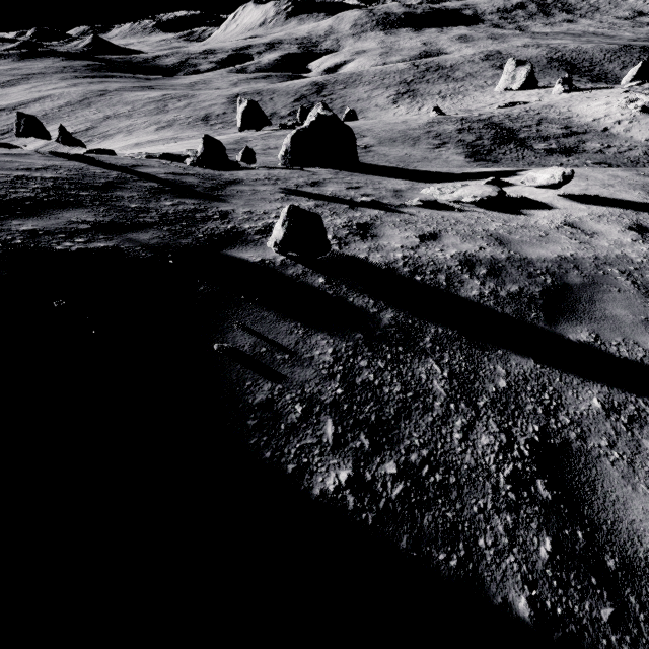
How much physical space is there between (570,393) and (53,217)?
5.53 metres

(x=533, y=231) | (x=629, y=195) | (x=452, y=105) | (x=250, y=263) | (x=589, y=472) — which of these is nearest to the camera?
(x=589, y=472)

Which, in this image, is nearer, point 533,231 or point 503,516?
point 503,516

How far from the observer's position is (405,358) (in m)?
2.77

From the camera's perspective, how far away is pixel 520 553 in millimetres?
1747

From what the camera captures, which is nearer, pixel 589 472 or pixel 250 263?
pixel 589 472

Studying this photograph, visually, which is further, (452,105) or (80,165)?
(452,105)

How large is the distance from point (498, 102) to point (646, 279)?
54774 mm

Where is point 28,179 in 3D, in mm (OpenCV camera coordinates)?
(-4284, -2094, 4703)

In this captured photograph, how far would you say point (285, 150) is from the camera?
464 inches

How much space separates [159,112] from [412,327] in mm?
79570

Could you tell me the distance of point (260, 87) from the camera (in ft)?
249

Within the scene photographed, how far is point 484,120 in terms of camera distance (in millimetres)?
26219

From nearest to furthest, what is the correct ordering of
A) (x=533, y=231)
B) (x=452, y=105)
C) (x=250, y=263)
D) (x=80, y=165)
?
(x=250, y=263), (x=533, y=231), (x=80, y=165), (x=452, y=105)

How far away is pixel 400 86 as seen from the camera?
6894 cm

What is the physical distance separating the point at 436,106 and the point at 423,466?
1833 inches

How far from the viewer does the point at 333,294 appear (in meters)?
3.33

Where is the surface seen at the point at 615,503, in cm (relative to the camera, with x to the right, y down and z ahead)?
(179, 110, 199)

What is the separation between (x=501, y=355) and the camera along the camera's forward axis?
115 inches

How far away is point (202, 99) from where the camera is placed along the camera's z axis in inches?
2682

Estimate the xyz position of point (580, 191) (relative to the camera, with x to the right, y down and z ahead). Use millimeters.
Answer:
(6454, -3361, 8180)

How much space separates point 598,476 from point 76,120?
90.3m

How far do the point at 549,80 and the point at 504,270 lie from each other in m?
89.5
